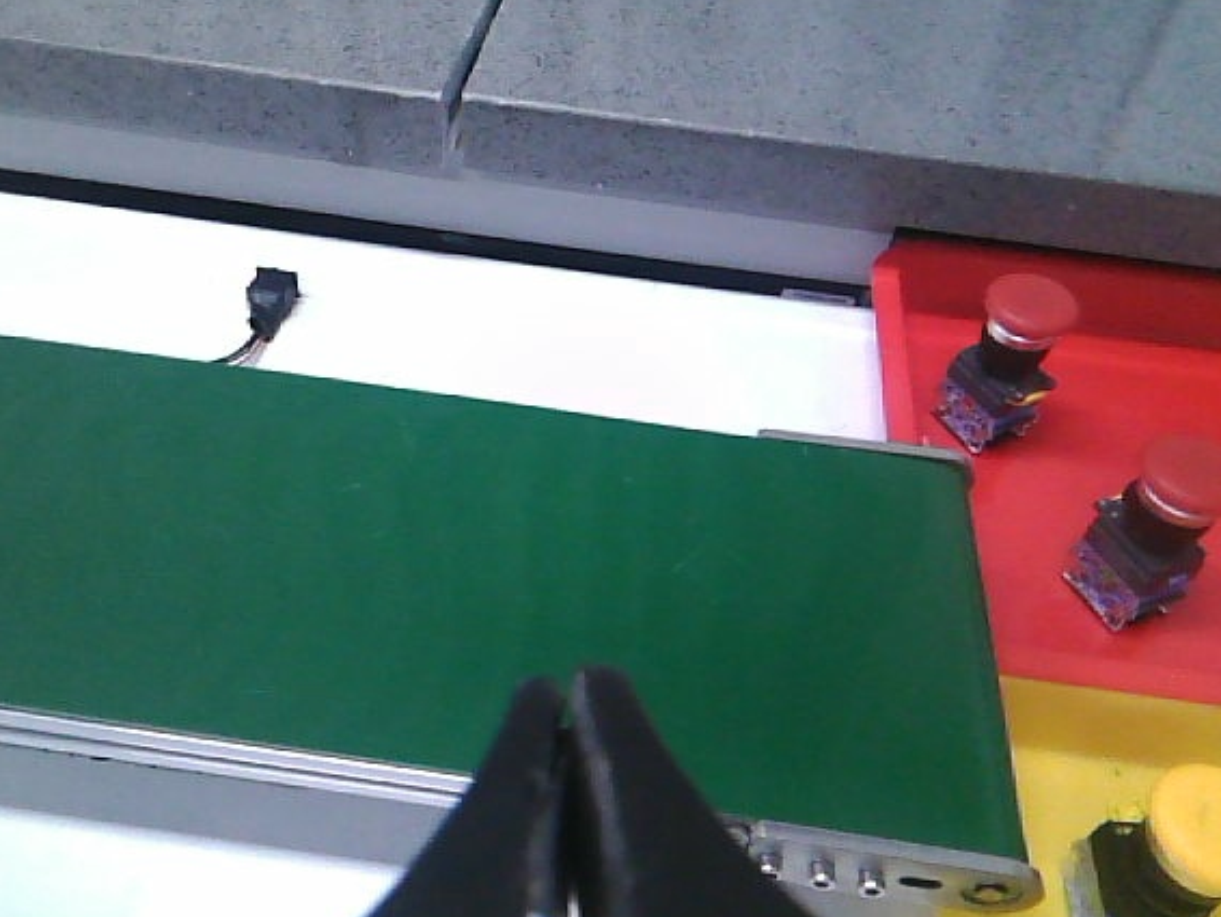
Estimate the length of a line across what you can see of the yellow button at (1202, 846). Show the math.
Real span: about 3.6 cm
Edge pixels: (1202, 764), (1202, 894)
Span in the image = 894 - 764 = 130 px
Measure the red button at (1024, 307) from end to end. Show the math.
Real span: about 3.6 cm
Edge pixels: (986, 307), (1077, 307)
Span in the image = 1077 - 986 = 91 px
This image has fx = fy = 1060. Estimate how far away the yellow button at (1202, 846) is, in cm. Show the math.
Distance = focal length * real span / span in the image = 1060 * 3.6 / 130 = 29.4 cm
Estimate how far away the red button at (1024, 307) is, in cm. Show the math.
Distance = focal length * real span / span in the image = 1060 * 3.6 / 91 = 41.9 cm
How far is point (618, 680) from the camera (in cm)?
10.8
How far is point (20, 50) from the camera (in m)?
0.511
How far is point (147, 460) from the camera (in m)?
0.369
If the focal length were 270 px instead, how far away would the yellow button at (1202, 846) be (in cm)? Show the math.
Distance = focal length * real span / span in the image = 270 * 3.6 / 130 = 7.5 cm
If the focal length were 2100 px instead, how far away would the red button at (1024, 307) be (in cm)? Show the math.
Distance = focal length * real span / span in the image = 2100 * 3.6 / 91 = 83.1 cm
